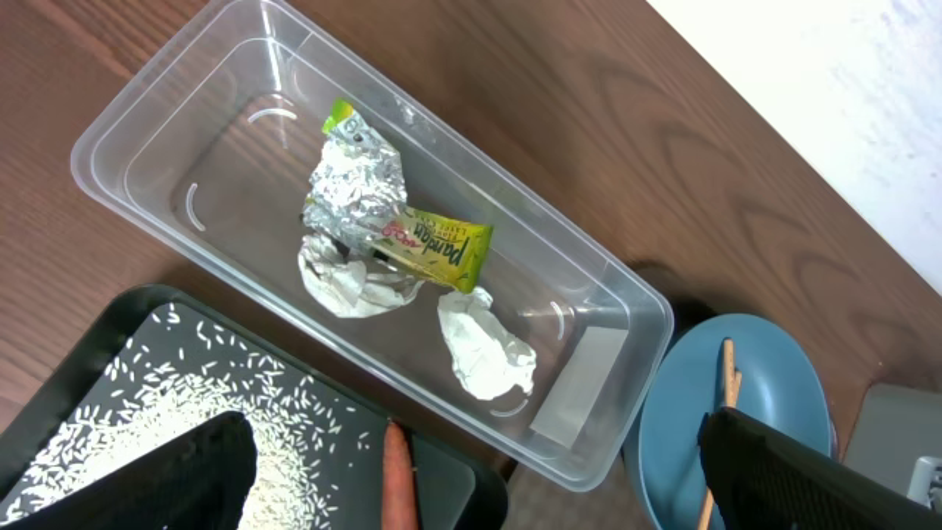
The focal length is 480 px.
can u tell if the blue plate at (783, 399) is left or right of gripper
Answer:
From what I can see, right.
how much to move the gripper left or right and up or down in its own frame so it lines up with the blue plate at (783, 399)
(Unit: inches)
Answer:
You'd move 10.9 in right and 8.8 in down.
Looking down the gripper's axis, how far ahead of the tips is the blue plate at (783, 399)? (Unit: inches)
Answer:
The blue plate at (783, 399) is 10.2 in ahead.
